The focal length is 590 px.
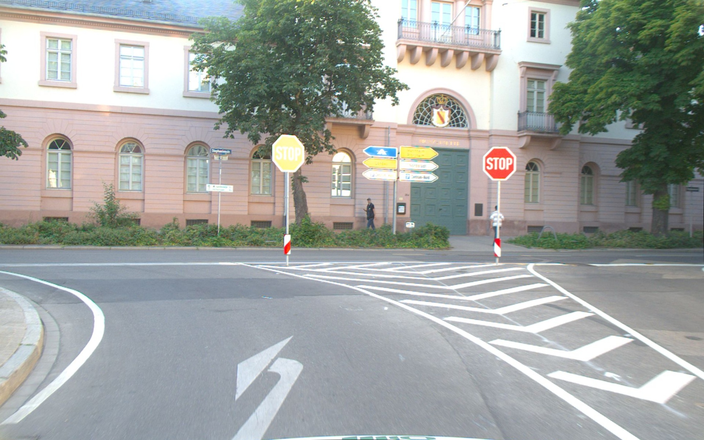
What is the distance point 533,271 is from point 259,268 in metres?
6.87

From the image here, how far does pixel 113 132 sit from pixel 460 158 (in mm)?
17623

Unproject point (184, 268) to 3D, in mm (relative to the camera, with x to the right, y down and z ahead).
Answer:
(-4041, 1152, 13790)

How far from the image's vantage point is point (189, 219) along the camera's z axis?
1117 inches

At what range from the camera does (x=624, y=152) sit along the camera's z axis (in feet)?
93.8

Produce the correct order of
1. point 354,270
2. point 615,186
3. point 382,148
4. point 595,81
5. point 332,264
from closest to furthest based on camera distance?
point 354,270
point 332,264
point 382,148
point 595,81
point 615,186

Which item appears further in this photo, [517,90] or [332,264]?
[517,90]

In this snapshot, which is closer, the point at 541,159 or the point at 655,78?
the point at 655,78

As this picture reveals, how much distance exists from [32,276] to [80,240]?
33.3 ft

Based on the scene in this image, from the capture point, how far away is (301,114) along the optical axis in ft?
78.9

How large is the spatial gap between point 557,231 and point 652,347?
21.7m

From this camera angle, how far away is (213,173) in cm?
2886

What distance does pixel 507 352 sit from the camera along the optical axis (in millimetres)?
6436

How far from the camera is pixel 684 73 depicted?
25.0 meters

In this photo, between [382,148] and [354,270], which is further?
[382,148]

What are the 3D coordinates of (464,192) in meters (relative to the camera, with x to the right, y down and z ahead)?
(5.83, -1.26, 32.44)

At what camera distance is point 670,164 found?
2816 centimetres

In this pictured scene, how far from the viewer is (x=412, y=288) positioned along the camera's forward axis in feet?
36.9

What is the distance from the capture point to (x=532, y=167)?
109ft

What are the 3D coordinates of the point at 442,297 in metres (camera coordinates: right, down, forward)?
(1.46, 1.33, 10.22)

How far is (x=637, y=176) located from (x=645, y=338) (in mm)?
24566

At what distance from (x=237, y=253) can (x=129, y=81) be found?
1382cm

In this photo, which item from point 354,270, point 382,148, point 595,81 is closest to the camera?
point 354,270
